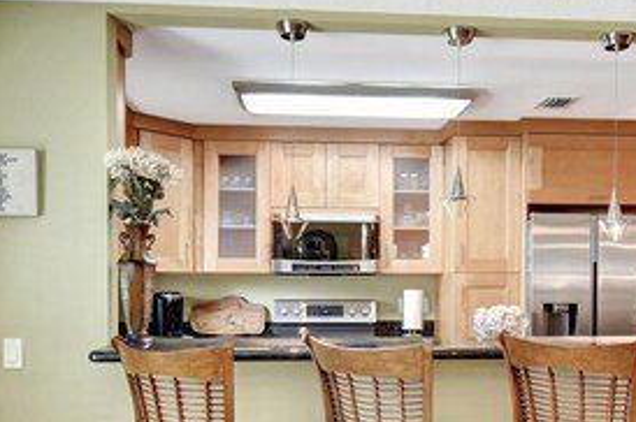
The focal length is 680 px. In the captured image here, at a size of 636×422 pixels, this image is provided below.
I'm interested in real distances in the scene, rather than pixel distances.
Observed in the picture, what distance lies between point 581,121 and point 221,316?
288cm

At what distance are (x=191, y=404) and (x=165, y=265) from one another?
9.10ft

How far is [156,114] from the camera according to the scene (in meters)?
4.61

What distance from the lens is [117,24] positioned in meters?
2.81

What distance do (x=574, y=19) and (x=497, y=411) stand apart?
1.58 meters

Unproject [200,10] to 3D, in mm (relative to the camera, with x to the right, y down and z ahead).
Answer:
(-433, -742, 2728)

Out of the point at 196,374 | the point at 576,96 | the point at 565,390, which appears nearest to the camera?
the point at 196,374

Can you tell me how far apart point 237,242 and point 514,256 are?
192cm

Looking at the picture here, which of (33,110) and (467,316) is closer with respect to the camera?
(33,110)

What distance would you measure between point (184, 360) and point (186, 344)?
67 centimetres

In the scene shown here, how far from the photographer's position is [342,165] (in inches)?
192

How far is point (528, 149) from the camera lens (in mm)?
4514

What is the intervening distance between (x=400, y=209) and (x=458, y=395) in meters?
2.47

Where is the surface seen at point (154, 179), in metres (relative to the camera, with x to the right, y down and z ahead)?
(-0.58, -0.10, 2.50)

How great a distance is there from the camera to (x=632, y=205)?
4503 millimetres

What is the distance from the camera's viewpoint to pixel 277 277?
513cm

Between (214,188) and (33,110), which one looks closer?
(33,110)

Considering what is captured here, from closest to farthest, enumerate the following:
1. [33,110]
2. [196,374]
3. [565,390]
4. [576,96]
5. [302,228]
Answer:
[196,374] → [565,390] → [33,110] → [576,96] → [302,228]

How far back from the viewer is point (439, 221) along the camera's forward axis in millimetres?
4839

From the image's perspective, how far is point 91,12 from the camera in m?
2.71

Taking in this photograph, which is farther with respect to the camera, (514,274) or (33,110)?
(514,274)

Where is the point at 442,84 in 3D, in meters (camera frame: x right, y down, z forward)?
(0.69, -0.67, 3.78)

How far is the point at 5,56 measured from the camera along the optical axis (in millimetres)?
2680
